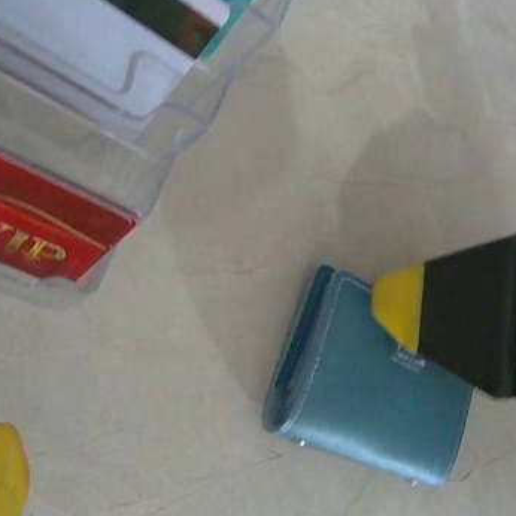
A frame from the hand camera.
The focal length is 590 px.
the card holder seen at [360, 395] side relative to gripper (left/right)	Right
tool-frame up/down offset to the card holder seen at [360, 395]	10.2cm down
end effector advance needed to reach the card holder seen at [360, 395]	12.8cm
